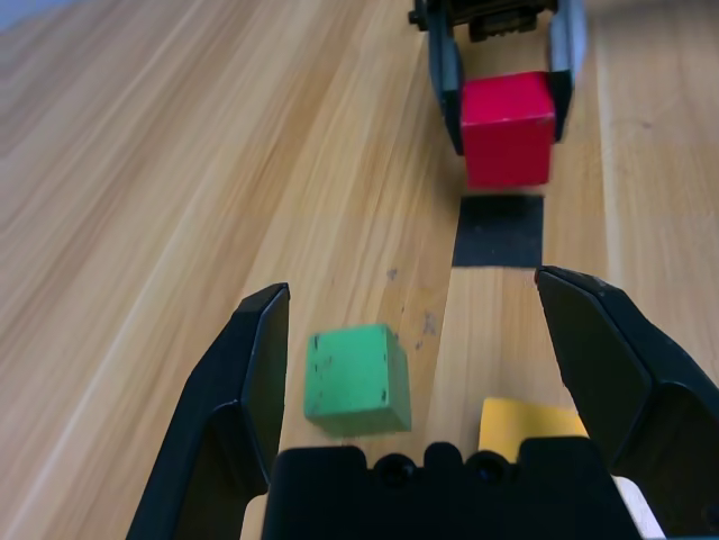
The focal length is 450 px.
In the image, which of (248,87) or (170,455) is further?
(248,87)

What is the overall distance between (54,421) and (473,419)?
0.809 feet

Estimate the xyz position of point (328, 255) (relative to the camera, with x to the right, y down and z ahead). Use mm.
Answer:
(-21, -11, 285)

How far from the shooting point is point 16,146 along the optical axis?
1.650 ft

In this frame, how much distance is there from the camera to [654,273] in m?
0.21

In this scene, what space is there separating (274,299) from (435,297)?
6.01 inches

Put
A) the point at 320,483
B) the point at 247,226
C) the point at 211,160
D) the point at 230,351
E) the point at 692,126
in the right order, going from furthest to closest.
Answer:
the point at 211,160 → the point at 247,226 → the point at 692,126 → the point at 230,351 → the point at 320,483

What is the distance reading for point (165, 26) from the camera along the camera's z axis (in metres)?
0.56

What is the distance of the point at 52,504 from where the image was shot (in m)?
0.23

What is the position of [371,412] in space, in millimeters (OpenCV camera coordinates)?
(4, 58, 186)

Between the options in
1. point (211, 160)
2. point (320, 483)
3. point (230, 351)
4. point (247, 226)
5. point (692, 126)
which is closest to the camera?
point (320, 483)

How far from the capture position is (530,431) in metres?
0.17

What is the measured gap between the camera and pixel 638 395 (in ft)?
0.25

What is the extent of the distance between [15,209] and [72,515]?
33.8 cm

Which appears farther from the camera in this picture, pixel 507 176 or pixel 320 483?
pixel 507 176

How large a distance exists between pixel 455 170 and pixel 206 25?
1.326ft

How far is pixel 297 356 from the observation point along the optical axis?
24.7 cm

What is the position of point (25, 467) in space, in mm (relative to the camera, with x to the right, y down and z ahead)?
(-191, 110, 250)

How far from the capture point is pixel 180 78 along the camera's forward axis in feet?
1.55

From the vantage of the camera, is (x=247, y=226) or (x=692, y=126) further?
(x=247, y=226)

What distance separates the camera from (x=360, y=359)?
19.6 centimetres

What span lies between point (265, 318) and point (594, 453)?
6.5 cm

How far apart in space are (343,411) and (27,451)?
204 millimetres
